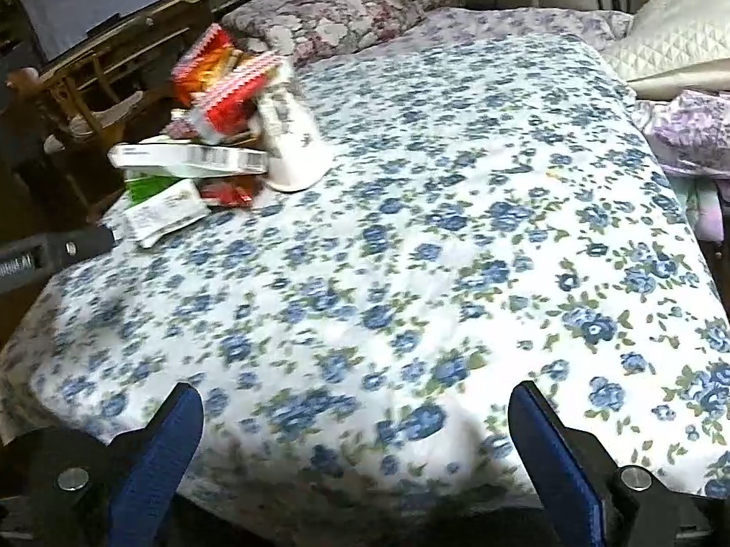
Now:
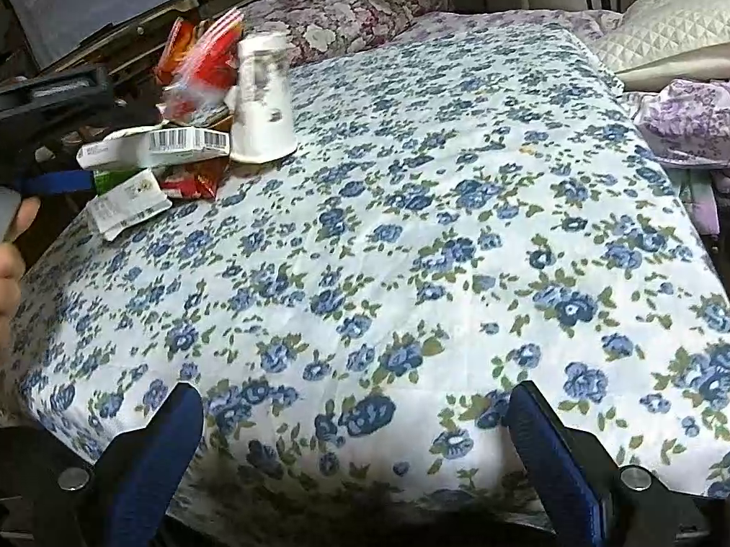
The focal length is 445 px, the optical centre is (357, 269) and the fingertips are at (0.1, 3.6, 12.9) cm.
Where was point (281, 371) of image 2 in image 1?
[340, 382]
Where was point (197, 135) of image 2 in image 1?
[239, 156]
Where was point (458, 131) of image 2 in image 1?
[488, 150]
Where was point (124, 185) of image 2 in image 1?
[163, 195]
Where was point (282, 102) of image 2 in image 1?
[310, 126]
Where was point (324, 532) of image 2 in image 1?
[370, 523]
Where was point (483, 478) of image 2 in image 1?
[521, 475]
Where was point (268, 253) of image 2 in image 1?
[314, 266]
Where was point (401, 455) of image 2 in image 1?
[452, 456]
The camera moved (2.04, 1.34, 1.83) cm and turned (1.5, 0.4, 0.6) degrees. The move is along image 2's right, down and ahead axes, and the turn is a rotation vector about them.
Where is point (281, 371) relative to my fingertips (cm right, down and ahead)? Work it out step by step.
Same point in image 1: (340, 382)
Lens distortion: small
Corrected for the turn = (340, 382) rotated by (-1.5, -0.4, -0.6) degrees = (338, 395)
Parallax in x = 338 - 281 = 57 px
Pixels from centre = 338 - 357 = -19 px
Depth = (focal length · move right - pixels from centre · move ahead) / parallax = (445 · 2.04 - (-19) · 1.83) / 57 = (907.8 - (-34.77)) / 57 = 942.57 / 57 = 16.5 cm
Right of the camera = (x - centre x) · depth / focal length = (281 - 357) · 16.5 / 445 = -2.8 cm
Down from the camera = (y - centre y) · depth / focal length = (371 - 269) · 16.5 / 445 = 3.8 cm
Offset = (right, down, depth) - fingertips = (-2.8, 3.8, 16.5) - (0.1, 3.6, 12.9) = (-2.9, 0.2, 3.6) cm
Would closing now pinch that exact spot? no
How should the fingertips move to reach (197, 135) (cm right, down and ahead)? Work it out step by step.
Same point in image 1: (239, 156)
Lens distortion: too large to triangulate
Depth ≈ 25.0 cm
Right of the camera ≈ -9.8 cm
Down from the camera ≈ -8.2 cm
Offset = (right, down, depth) - fingertips = (-9.8, -8.2, 25.0) - (0.1, 3.6, 12.9) = (-9.9, -11.8, 12.1) cm
Would closing now pinch that exact spot? no
